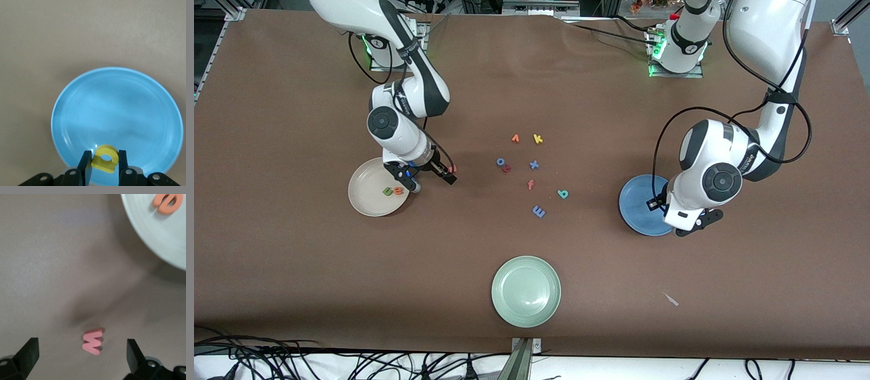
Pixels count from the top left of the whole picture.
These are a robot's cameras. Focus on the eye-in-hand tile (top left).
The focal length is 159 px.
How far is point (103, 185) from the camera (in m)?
0.260
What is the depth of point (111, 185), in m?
0.261
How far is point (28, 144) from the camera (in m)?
0.292
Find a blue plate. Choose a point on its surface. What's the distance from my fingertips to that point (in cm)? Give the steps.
Where the fingertips would meet: pixel (104, 159), depth ≈ 16.4 cm
Blue plate: pixel (117, 110), depth ≈ 24.7 cm
Forward = object depth - fingertip depth = 24.7 - 16.4 = 8.3 cm
Right of the fingertips ≈ 1.5 cm
Down from the fingertips ≈ -4.5 cm
Distance = √(forward² + right² + down²) = √(8.3² + 1.5² + (-4.5)²) = 9.6 cm
